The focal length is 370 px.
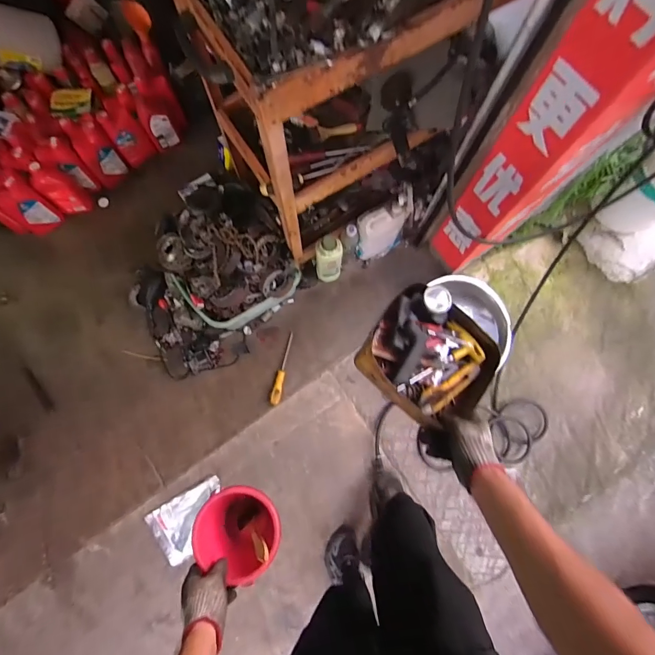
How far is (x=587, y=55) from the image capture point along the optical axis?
0.612 meters

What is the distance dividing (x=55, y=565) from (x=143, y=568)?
26.9 centimetres

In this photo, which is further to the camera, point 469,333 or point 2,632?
point 2,632

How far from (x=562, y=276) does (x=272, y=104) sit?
1464 millimetres

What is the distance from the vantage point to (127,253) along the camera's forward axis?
1381 millimetres

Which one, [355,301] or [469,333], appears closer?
[469,333]

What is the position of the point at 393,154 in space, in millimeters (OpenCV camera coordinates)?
(173, -455, 981)

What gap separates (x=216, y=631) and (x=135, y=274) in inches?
47.19

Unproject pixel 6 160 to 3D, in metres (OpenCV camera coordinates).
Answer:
(-1.088, -0.564, 1.244)

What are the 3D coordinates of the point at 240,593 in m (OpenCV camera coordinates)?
(-0.280, 0.857, 1.178)

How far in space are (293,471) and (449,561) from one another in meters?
0.683

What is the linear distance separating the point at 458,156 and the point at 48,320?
1.482m

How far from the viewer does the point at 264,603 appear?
1.209 metres

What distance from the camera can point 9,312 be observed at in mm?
1354

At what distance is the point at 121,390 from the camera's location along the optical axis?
4.445 ft

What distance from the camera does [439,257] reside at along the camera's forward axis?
137.8 centimetres

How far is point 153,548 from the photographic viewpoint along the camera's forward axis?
119.5cm

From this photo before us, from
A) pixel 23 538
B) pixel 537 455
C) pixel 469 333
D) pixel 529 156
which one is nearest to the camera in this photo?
pixel 469 333

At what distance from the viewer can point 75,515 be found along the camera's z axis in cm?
120.8

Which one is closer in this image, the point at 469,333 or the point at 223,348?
the point at 469,333

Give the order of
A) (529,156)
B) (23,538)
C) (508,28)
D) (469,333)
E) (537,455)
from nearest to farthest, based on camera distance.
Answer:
(469,333) < (529,156) < (508,28) < (23,538) < (537,455)

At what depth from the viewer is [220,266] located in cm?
108.5

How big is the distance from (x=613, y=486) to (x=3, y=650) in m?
2.268
